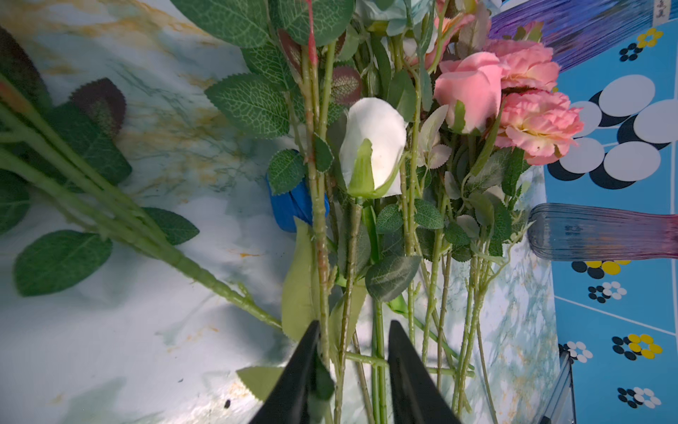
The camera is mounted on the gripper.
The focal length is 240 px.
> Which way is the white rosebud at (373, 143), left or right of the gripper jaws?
Right
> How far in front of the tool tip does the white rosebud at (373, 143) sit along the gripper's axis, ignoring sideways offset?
3.0in
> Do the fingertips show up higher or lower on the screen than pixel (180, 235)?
Lower
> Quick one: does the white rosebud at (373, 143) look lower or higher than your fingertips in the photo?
Higher
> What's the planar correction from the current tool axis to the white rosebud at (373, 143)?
Right: 0.5in and up: 2.1in
